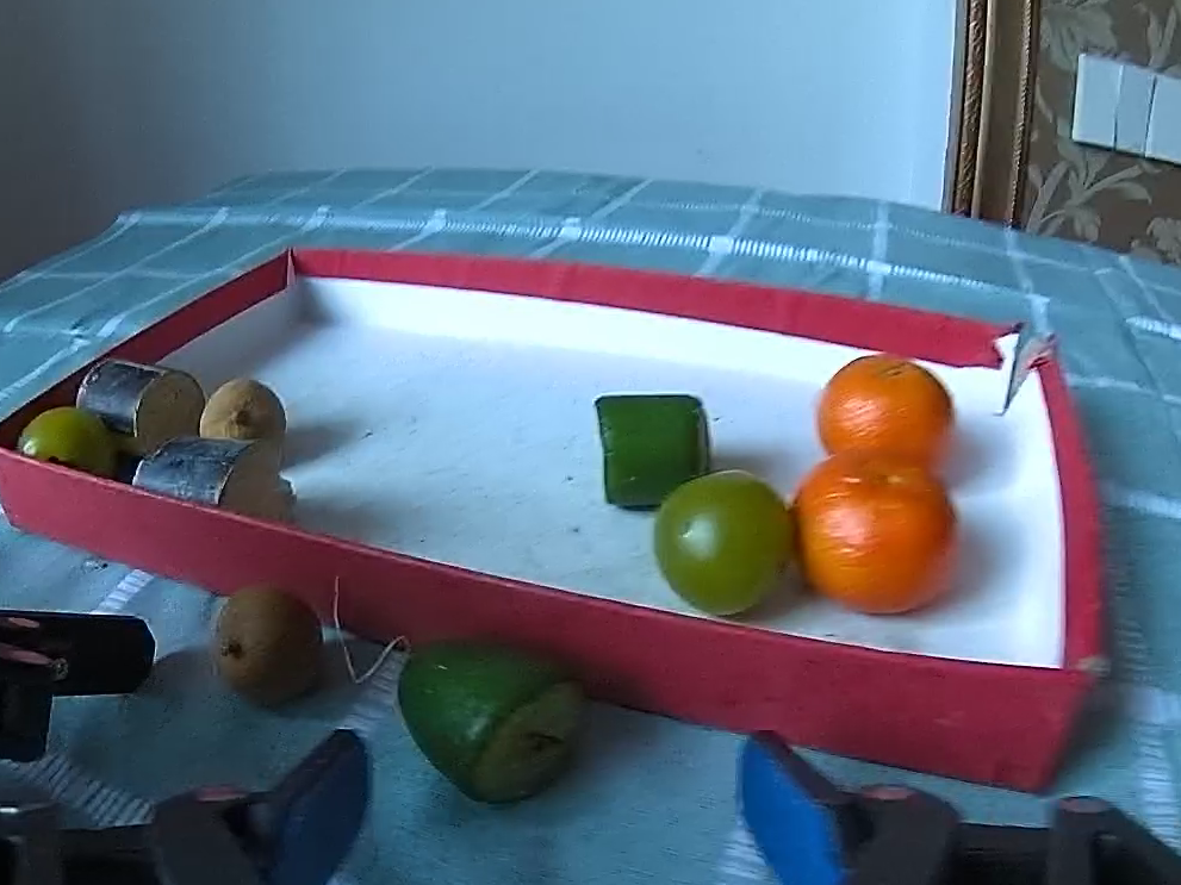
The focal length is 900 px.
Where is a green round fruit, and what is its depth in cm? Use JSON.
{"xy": [722, 541], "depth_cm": 20.7}
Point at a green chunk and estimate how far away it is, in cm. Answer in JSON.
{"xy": [651, 448], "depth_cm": 24.4}
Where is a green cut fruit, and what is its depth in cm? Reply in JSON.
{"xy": [493, 720], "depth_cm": 16.2}
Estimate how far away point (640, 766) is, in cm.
18.3
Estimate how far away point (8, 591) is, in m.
0.24
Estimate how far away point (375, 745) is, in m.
0.19
